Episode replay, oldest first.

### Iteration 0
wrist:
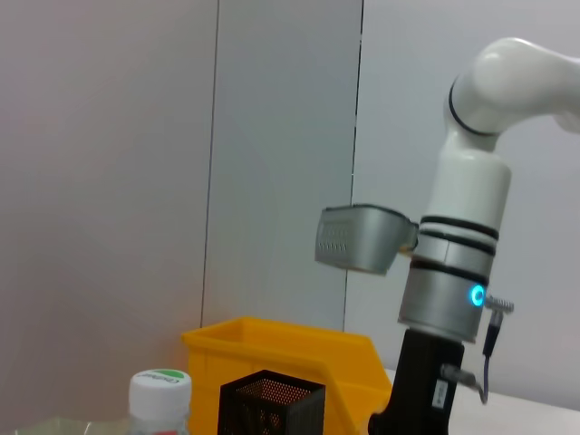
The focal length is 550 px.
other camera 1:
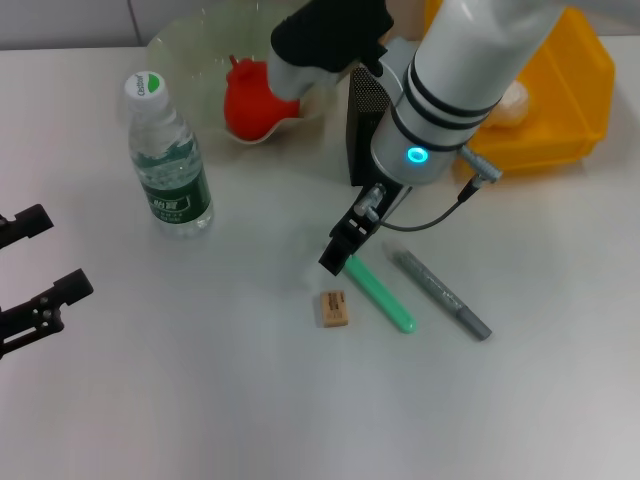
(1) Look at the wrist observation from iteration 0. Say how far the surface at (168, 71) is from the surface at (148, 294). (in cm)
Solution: 25.6
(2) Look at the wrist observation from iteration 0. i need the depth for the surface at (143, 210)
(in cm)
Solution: 61.6

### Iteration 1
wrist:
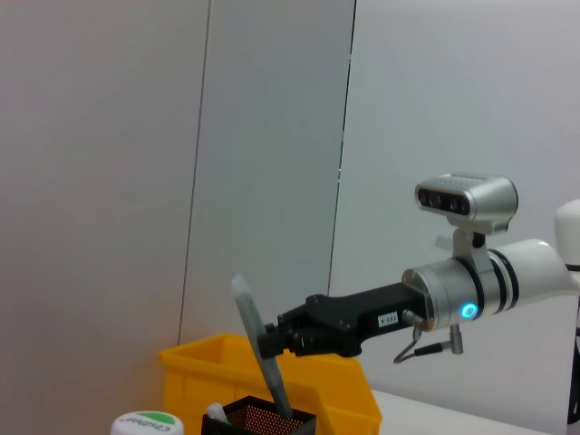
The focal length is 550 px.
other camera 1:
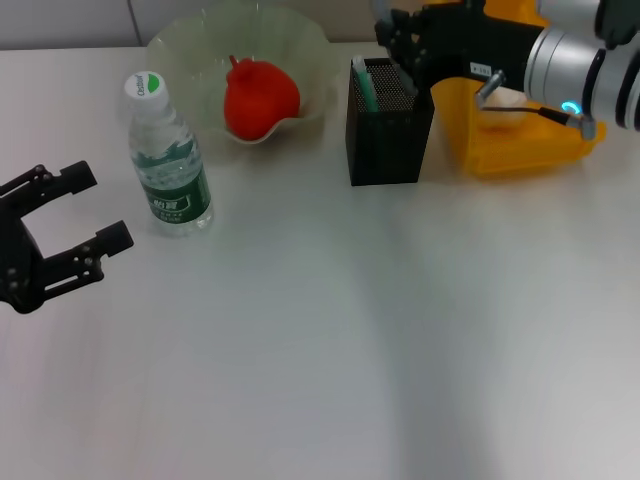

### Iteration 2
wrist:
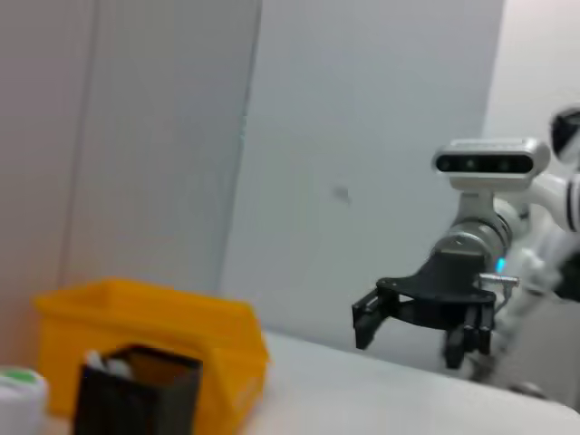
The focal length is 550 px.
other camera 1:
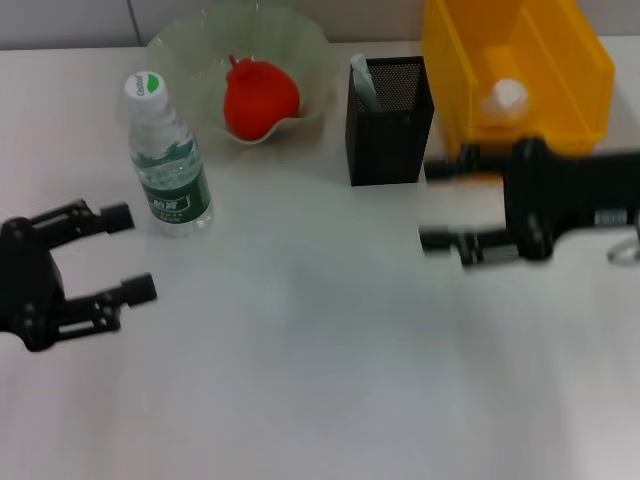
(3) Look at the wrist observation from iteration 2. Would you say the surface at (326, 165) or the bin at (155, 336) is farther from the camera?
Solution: surface at (326, 165)
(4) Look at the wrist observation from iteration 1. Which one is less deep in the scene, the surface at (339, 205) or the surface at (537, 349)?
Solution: surface at (537, 349)
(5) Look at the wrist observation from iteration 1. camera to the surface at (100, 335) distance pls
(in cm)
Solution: 56.0
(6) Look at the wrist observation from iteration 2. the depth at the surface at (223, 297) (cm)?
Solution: 101.9
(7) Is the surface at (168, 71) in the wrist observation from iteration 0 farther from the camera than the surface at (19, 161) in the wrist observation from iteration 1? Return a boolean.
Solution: true
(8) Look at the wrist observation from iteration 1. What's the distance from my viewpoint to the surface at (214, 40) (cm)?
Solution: 67.2
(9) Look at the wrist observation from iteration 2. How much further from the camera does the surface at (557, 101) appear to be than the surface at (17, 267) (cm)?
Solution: 161.5
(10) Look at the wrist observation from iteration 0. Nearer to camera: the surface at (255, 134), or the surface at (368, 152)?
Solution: surface at (255, 134)
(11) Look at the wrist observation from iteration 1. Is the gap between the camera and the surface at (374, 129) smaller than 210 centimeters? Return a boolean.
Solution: true
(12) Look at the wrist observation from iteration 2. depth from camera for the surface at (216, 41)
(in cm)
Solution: 83.5
